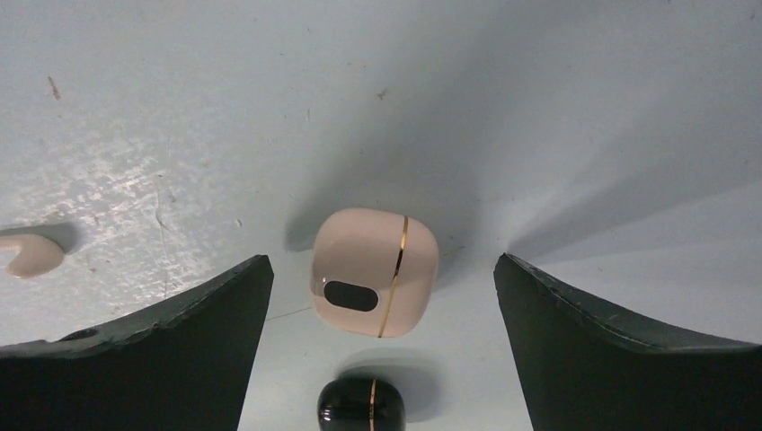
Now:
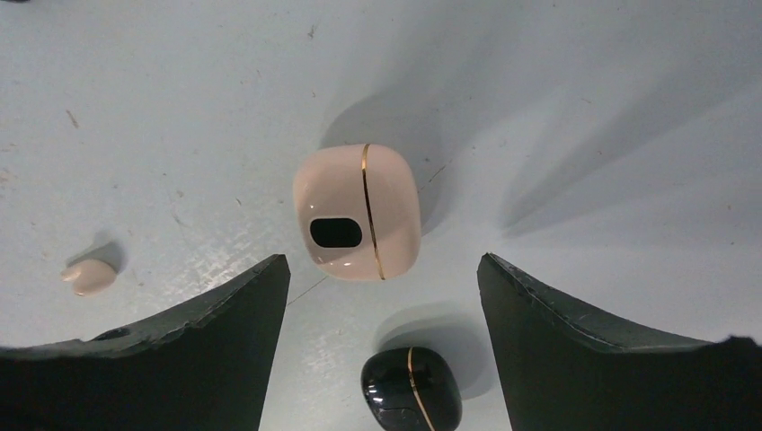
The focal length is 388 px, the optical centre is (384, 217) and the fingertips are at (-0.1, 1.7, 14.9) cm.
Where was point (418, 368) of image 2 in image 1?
[377, 403]
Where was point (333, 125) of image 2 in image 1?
[372, 183]
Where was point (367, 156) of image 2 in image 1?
[407, 236]
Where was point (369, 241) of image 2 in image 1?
[382, 311]
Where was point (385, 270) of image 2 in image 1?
[385, 333]
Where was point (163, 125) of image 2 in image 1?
[173, 128]
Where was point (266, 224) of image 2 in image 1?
[263, 250]
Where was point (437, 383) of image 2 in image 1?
[390, 417]
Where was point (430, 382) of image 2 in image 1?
[384, 415]
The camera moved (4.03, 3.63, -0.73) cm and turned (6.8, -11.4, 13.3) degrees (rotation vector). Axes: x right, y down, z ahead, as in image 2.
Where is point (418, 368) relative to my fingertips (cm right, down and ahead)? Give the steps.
In image 1: (377, 403)
Lens distortion: small
With the camera's turn undone = (377, 403) rotated by (-6.8, 11.4, -13.3) degrees = (510, 456)
Disparity in x = 510 - 418 = 92 px
Pixels from centre = 510 - 384 = 126 px
Depth = (focal length · move right - pixels from centre · move ahead) / disparity = (388 · 4.03 - 126 · (-0.73)) / 92 = (1563.64 - (-91.98)) / 92 = 1655.62 / 92 = 18.0 cm
Right of the camera = (x - centre x) · depth / focal length = (418 - 384) · 18.0 / 388 = 1.6 cm
Down from the camera = (y - centre y) · depth / focal length = (368 - 217) · 18.0 / 388 = 7.0 cm
From the fingertips = (right, down, depth) - fingertips = (1.6, 7.0, 18.0) - (-0.1, 1.7, 14.9) = (1.7, 5.3, 3.1) cm
Between the fingers? no
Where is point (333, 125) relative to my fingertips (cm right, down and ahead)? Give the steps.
In image 1: (372, 183)
Lens distortion: small
With the camera's turn undone = (372, 183) rotated by (-6.8, 11.4, -13.3) degrees = (447, 223)
Disparity in x = 447 - 333 = 114 px
Pixels from centre = 447 - 384 = 63 px
Depth = (focal length · move right - pixels from centre · move ahead) / disparity = (388 · 4.03 - 63 · (-0.73)) / 114 = (1563.64 - (-45.99)) / 114 = 1609.63 / 114 = 14.1 cm
Right of the camera = (x - centre x) · depth / focal length = (333 - 384) · 14.1 / 388 = -1.9 cm
Down from the camera = (y - centre y) · depth / focal length = (125 - 217) · 14.1 / 388 = -3.3 cm
From the fingertips = (right, down, depth) - fingertips = (-1.9, -3.3, 14.1) - (-0.1, 1.7, 14.9) = (-1.8, -5.0, -0.8) cm
Between the fingers? no
